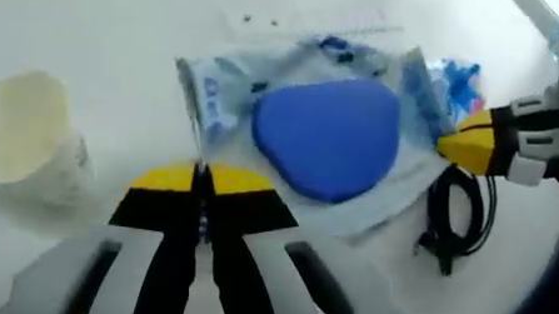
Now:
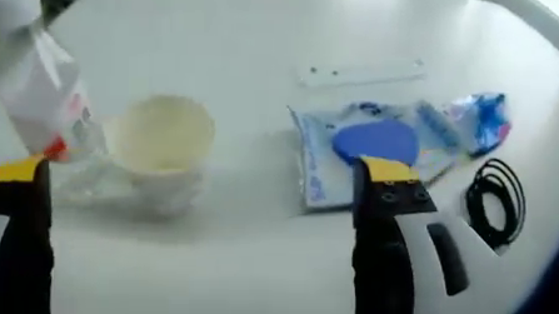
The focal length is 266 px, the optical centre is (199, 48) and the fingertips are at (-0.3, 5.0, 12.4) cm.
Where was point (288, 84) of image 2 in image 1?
[212, 36]
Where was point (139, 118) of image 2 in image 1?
out of view
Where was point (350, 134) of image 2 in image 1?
[278, 103]
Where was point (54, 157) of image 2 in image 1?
out of view
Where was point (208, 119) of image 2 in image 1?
[66, 98]
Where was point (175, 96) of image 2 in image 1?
[32, 74]
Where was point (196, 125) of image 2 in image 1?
[50, 109]
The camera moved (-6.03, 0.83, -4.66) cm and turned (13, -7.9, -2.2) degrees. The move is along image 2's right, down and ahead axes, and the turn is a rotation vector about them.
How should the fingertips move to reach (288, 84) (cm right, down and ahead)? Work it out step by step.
In image 1: (212, 36)
Lens distortion: too large to triangulate
Depth ≈ 32.0 cm
Right of the camera ≈ 11.2 cm
Down from the camera ≈ 4.5 cm
Offset = (right, down, depth) - fingertips = (11.2, 4.5, 32.0) - (-0.3, 5.0, 12.4) = (11.5, -0.5, 19.6) cm
Would the fingertips close on that exact spot? no
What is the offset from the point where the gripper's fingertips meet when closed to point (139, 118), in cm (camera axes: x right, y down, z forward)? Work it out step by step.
In image 1: out of view, so can't triangulate
Depth ≈ 17.1 cm
Right of the camera ≈ -4.0 cm
Down from the camera ≈ 4.6 cm
Offset = (right, down, depth) - fingertips = (-4.0, 4.6, 17.1) - (-0.3, 5.0, 12.4) = (-3.7, -0.4, 4.7) cm
Would the fingertips close on that exact spot? no
